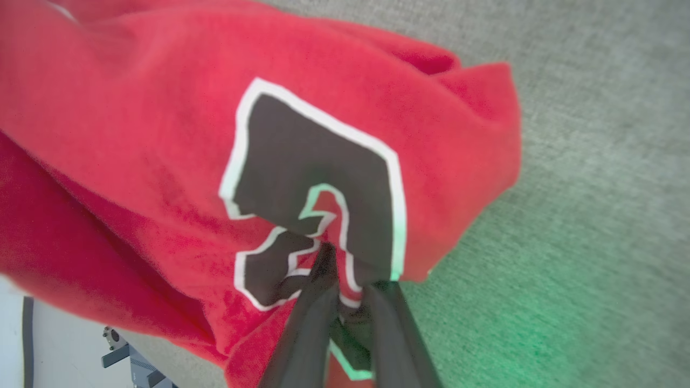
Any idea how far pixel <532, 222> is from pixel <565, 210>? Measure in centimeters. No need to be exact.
1 cm
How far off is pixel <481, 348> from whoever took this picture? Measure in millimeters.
86 mm
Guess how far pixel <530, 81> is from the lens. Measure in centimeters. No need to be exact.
7 cm
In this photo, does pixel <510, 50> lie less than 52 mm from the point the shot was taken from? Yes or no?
no
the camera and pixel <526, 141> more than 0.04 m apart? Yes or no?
yes
